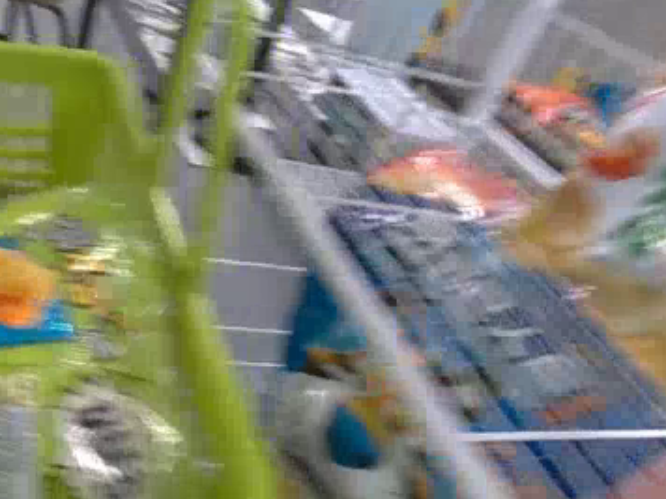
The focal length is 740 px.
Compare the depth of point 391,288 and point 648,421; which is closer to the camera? point 648,421
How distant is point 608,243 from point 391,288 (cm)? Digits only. 15.4
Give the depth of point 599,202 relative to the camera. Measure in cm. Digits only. 40.6
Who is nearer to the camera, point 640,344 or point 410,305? point 640,344
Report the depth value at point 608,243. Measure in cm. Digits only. 38.9
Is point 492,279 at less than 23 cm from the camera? Nope.
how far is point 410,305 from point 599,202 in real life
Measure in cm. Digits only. 13.7
